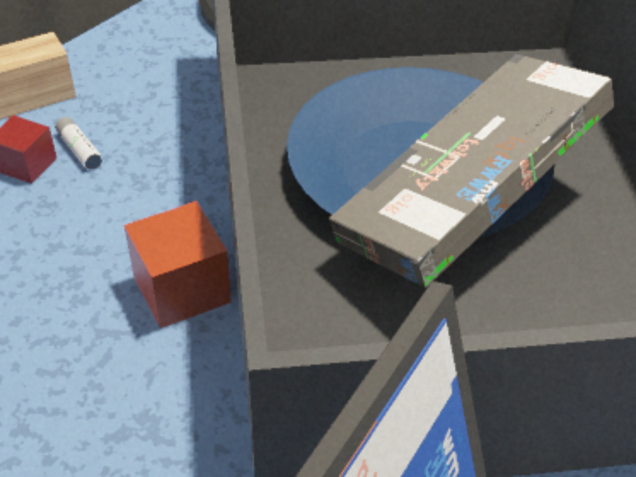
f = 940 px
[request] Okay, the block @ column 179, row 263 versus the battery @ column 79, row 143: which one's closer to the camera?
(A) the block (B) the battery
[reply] A
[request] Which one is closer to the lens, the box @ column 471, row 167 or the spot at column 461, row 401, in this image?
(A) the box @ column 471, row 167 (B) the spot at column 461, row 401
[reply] B
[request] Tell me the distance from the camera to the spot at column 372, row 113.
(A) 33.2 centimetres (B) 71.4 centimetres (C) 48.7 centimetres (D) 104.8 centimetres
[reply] B
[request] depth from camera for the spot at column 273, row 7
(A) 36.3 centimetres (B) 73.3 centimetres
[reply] B
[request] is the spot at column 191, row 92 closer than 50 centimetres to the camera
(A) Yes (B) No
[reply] B
